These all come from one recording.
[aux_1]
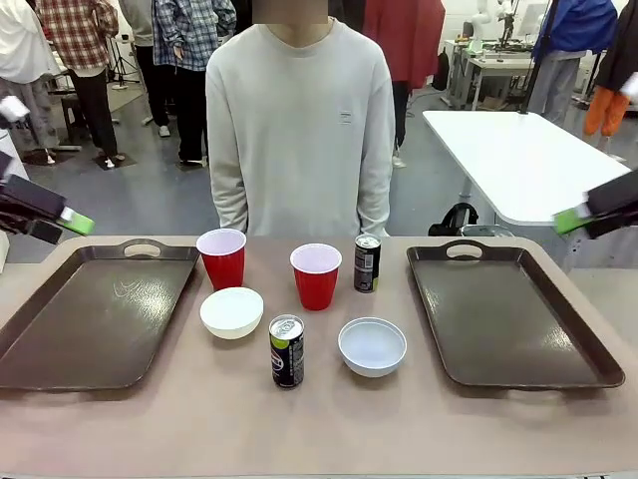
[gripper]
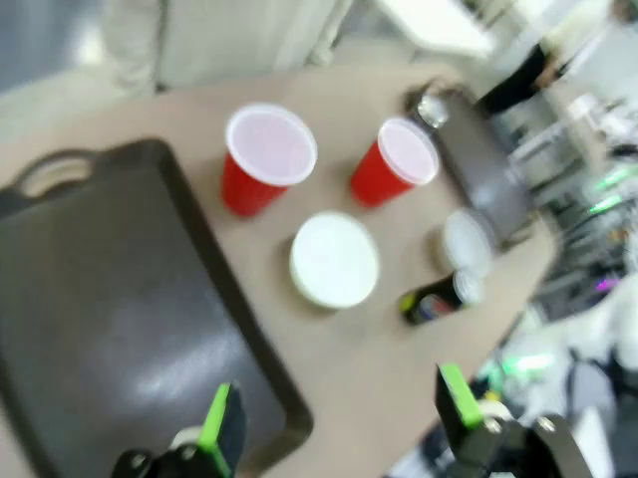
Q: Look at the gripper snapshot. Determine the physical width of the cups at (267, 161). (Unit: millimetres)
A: approx. 92 millimetres
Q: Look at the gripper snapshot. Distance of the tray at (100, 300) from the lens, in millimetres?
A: approx. 322 millimetres
